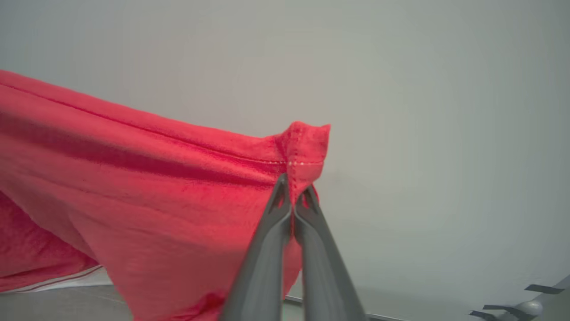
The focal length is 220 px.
What depth would a depth sensor at the camera report for pixel (x=199, y=97)? No need to be exact. Tell me briefly.
Looks like 26 cm.
Check if pixel (x=152, y=56) is closer to camera than pixel (x=353, y=27). Write 1 for yes and 0 for no.
0
Distance of pixel (x=348, y=104) from the lens? No need to be exact. Answer in a sentence.
The camera is 24 cm from pixel (x=348, y=104).
Let me know the depth of pixel (x=494, y=132). No need to be exact. Tell me briefly.
23 cm.
From this vantage point, how far off is pixel (x=510, y=177)? No need to be exact. Tell me briefly.
Roughly 25 cm from the viewpoint.
